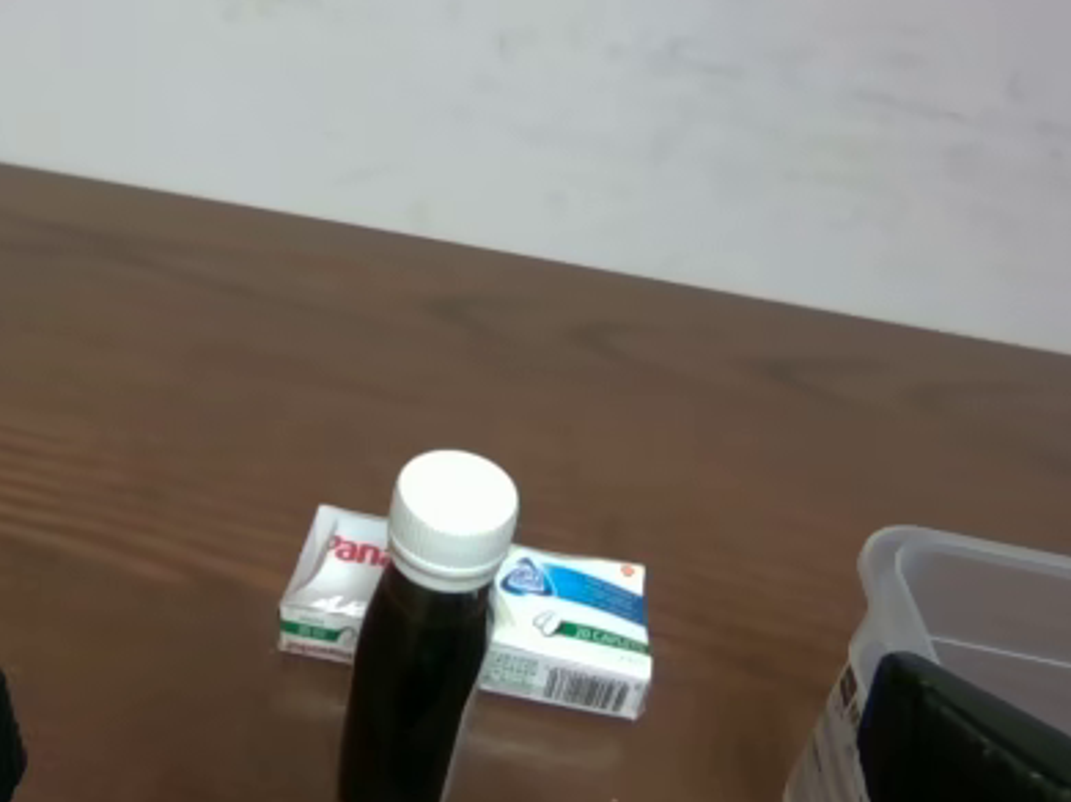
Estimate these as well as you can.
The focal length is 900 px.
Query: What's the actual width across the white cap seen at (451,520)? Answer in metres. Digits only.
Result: 0.03
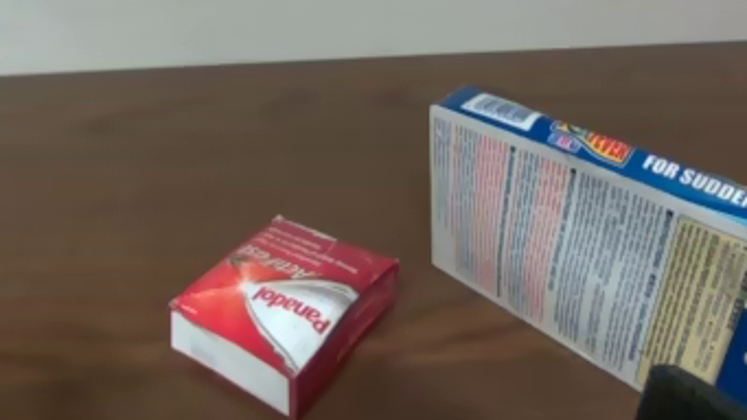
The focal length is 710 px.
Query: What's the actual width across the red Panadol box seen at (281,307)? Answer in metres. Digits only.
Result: 0.07
